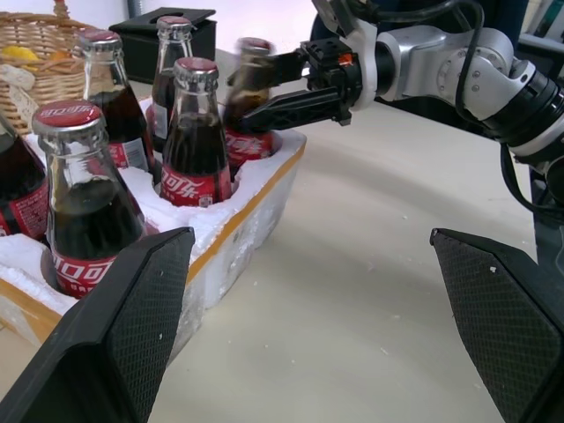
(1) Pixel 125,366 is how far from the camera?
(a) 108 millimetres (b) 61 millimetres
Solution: b
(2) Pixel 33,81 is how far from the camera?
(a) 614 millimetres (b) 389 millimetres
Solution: b
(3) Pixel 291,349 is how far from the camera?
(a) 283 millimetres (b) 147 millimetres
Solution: a
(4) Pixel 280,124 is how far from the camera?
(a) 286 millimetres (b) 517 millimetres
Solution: a
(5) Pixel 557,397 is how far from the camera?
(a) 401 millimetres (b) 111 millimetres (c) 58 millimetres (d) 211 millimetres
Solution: c
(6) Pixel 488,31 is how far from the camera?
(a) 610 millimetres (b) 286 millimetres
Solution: b
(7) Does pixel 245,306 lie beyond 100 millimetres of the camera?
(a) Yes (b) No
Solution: a
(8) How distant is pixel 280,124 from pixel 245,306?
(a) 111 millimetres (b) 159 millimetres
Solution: b
